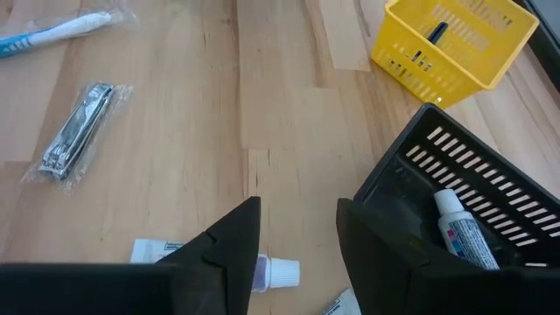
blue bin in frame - No.
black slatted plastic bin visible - Yes.
